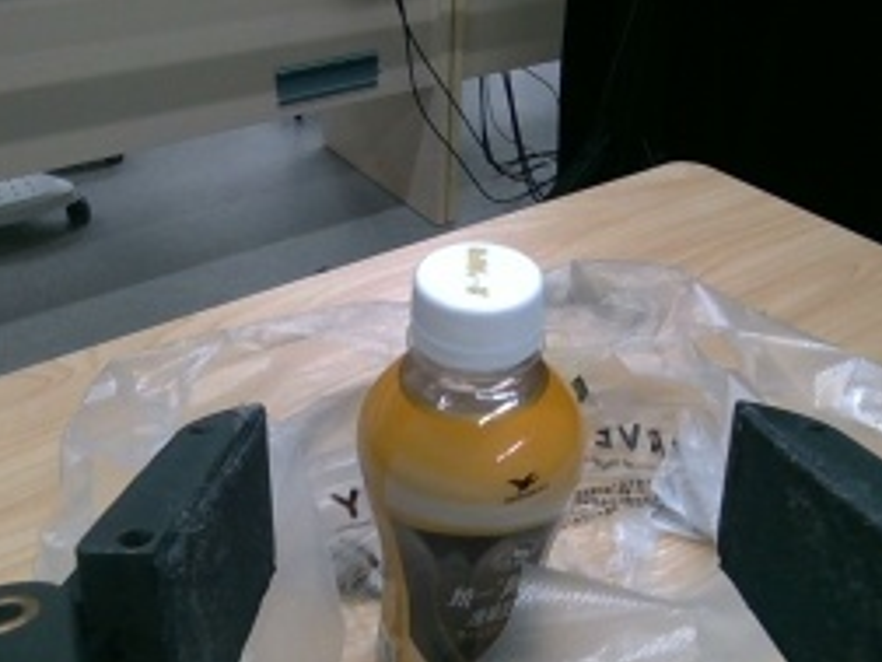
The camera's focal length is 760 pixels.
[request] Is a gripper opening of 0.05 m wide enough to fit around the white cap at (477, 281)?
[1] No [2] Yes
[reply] [2]
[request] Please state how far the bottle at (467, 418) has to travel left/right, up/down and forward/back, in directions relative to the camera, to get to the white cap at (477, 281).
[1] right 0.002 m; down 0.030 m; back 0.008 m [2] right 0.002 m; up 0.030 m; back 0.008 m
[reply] [2]
